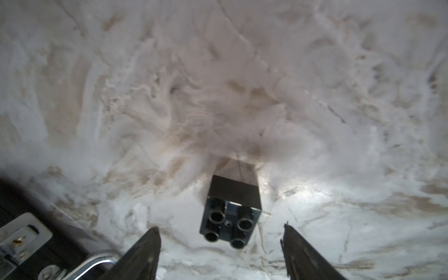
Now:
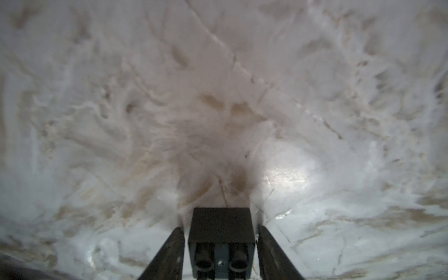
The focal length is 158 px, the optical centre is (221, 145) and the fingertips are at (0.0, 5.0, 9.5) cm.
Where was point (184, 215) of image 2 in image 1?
[205, 185]
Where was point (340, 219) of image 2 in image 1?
[345, 202]
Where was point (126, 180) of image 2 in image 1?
[162, 150]
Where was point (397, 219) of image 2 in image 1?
[402, 207]
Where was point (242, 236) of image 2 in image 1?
[251, 202]
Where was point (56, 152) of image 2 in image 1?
[113, 124]
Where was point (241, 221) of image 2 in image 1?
[251, 191]
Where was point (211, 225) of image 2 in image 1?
[225, 188]
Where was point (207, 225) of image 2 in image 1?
[222, 188]
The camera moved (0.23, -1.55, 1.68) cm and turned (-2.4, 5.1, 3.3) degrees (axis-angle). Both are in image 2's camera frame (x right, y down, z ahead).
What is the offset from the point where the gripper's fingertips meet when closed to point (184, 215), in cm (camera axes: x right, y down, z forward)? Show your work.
Match in image 1: (205, 185)
Lens distortion: small
With the camera's turn undone = (205, 185) rotated by (2.4, -5.1, -3.3) degrees = (193, 180)
Disparity in y = 180 - 215 = -35 px
Pixels from centre = 180 - 145 = 35 px
Depth = (focal length * move down - pixels from centre * move ahead) / disparity = (158 * (-1.55) - 35 * 1.68) / (-35) = (-244.9 - 58.8) / (-35) = -303.7 / (-35) = 8.7 cm
Right of the camera ≈ -2.0 cm
Down from the camera ≈ 3.6 cm
From the fingertips = (right, down, depth) - fingertips = (-2.0, 3.6, 8.7) - (0.0, 5.0, 9.5) = (-2.0, -1.4, -0.8) cm
Would the fingertips close on that exact spot? maybe
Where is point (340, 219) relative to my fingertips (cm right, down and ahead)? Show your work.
Match in image 1: (345, 202)
Lens distortion: small
With the camera's turn undone = (345, 202) rotated by (2.4, -5.1, -3.3) degrees = (325, 185)
Disparity in y = 185 - 219 = -34 px
Pixels from centre = 185 - 145 = 40 px
Depth = (focal length * move down - pixels from centre * move ahead) / disparity = (158 * (-1.55) - 40 * 1.68) / (-34) = (-244.9 - 67.2) / (-34) = -312.1 / (-34) = 9.2 cm
Right of the camera ≈ 7.0 cm
Down from the camera ≈ 4.0 cm
From the fingertips = (right, down, depth) - fingertips = (7.0, 4.0, 9.2) - (0.0, 5.0, 9.5) = (7.0, -1.0, -0.3) cm
Would the fingertips close on that exact spot? no
